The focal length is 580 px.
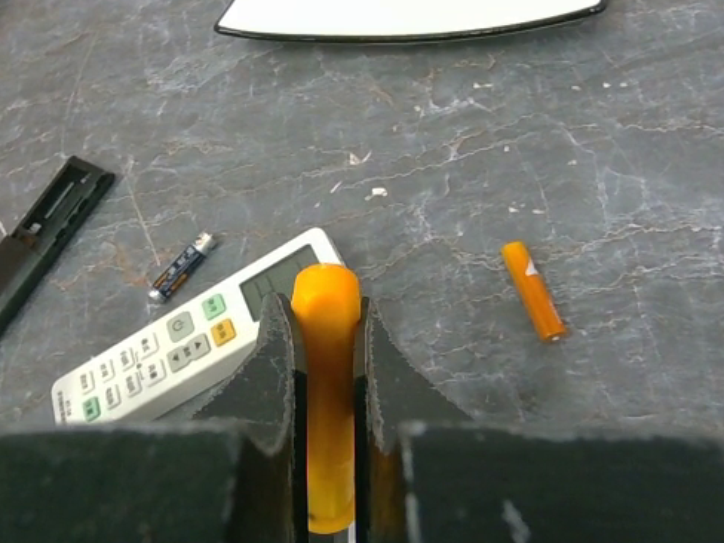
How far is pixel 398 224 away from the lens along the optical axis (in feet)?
0.890

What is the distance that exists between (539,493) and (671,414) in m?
0.203

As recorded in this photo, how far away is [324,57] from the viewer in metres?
0.330

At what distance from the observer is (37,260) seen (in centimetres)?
31.4

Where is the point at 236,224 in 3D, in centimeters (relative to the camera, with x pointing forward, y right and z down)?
(29.8, -6.5, -2.4)

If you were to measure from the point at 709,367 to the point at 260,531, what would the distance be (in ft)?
0.683

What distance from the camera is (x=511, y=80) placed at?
11.25 inches

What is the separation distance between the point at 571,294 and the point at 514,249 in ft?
0.094

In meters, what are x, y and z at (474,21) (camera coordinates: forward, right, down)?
(0.284, 0.056, -0.124)

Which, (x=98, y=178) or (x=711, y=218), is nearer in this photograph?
(x=711, y=218)

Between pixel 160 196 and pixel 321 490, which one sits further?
pixel 160 196

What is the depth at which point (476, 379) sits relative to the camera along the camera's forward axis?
0.763 ft

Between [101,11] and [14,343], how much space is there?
0.260 m

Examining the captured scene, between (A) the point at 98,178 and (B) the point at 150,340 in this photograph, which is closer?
(B) the point at 150,340

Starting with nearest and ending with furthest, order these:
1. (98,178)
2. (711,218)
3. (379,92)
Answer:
(711,218) < (379,92) < (98,178)

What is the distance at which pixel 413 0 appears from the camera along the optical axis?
30.6 centimetres

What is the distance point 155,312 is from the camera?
29.1cm

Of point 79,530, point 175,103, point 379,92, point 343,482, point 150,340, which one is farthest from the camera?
point 175,103

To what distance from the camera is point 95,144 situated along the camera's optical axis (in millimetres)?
357

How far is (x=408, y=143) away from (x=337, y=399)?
7.30 inches

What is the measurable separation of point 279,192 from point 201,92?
101mm

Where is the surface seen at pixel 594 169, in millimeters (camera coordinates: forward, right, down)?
(254, 101, -45)

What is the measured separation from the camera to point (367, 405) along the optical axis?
0.315 ft
